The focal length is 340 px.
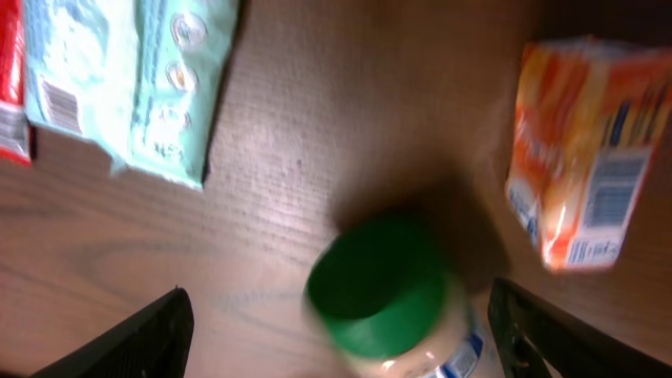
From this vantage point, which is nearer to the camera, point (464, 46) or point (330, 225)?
point (464, 46)

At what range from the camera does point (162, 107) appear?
141 mm

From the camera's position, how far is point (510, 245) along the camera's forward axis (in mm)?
184

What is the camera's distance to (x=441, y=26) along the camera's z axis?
135 millimetres

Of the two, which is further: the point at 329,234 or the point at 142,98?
the point at 329,234

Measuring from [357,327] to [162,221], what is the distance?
13.1 cm

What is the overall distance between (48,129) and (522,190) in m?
0.227

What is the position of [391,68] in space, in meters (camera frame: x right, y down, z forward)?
(0.025, -0.050, 0.145)

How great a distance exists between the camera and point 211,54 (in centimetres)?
13.1

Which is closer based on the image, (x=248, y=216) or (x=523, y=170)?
(x=523, y=170)

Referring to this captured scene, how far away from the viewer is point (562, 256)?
0.396 feet

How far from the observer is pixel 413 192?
17.3 centimetres

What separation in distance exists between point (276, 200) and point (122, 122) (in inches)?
3.10

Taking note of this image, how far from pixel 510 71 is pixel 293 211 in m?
0.122

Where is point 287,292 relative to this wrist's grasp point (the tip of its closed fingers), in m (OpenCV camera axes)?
(-0.029, 0.032, 0.120)

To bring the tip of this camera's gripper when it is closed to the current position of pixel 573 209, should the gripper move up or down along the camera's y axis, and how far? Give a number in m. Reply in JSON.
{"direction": "up", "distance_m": 0.027}

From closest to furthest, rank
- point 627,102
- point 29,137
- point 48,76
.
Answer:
1. point 627,102
2. point 48,76
3. point 29,137

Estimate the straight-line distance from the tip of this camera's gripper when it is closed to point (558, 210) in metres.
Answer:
0.084

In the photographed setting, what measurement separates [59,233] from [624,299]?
0.339m

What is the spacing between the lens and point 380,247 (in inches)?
5.66

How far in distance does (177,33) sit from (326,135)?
73 millimetres

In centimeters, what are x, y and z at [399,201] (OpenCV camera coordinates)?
(3.4, 0.7, 17.6)

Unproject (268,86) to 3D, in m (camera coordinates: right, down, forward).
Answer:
(-0.029, -0.045, 0.153)

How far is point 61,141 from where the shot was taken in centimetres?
17.5

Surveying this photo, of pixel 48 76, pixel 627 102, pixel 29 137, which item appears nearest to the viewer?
pixel 627 102

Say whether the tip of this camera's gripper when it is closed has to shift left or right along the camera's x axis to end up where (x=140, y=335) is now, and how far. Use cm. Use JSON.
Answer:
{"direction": "left", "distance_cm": 4.0}

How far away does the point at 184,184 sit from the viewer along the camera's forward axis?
0.596 ft
